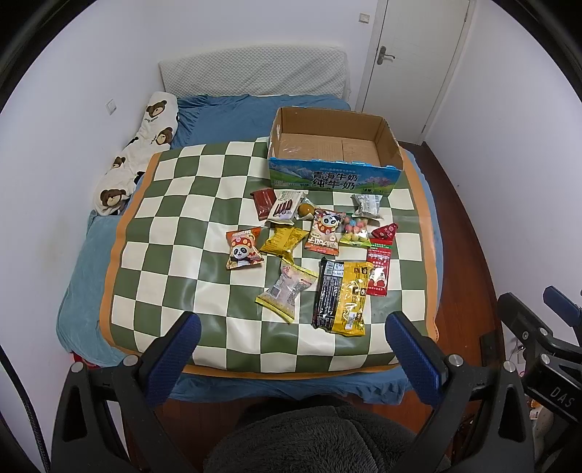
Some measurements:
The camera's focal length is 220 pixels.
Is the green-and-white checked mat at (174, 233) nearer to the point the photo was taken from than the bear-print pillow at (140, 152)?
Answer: yes
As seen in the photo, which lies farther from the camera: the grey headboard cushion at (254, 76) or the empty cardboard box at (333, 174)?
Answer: grey headboard cushion
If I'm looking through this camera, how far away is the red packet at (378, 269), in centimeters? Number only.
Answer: 43.3
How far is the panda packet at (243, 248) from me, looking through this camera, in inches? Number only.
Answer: 17.0
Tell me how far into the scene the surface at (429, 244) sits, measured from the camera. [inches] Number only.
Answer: 18.2
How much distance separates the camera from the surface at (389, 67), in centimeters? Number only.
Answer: 125.4
